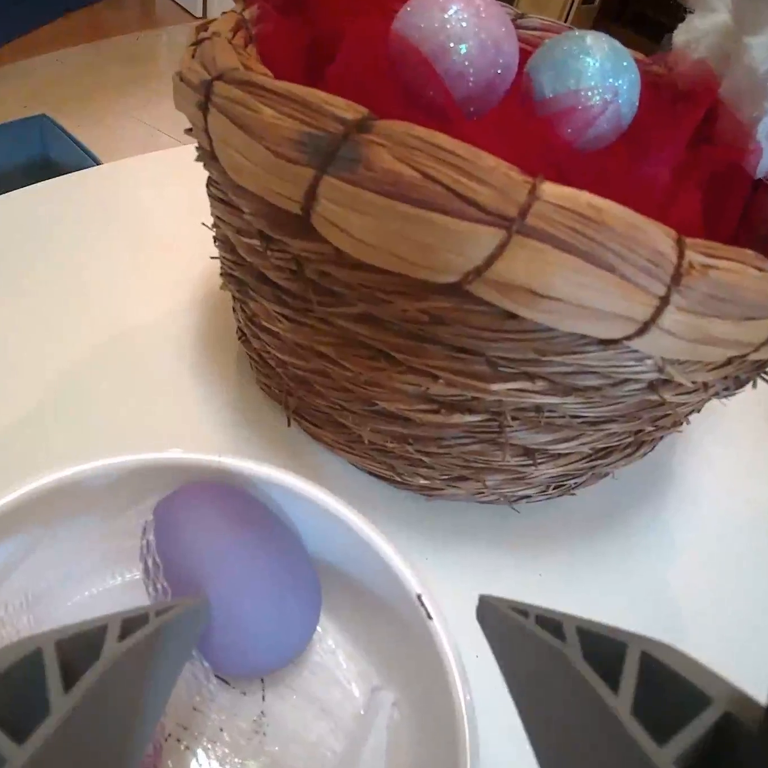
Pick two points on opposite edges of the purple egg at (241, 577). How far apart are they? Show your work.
Actual size ≈ 5.1 cm
Opposite edges: (194, 482), (285, 665)
Size in pixels = √((285 − 194)² + (665 − 482)²) = 204 px
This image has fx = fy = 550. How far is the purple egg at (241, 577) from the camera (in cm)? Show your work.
Distance from the camera = focal length × actual size / size in pixels = 550 × 5.1 / 204 = 13.8 cm
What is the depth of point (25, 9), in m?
2.55
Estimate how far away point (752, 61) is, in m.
0.16
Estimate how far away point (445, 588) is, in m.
0.20
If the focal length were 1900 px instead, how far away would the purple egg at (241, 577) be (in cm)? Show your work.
Distance from the camera = focal length × actual size / size in pixels = 1900 × 5.1 / 204 = 47.5 cm
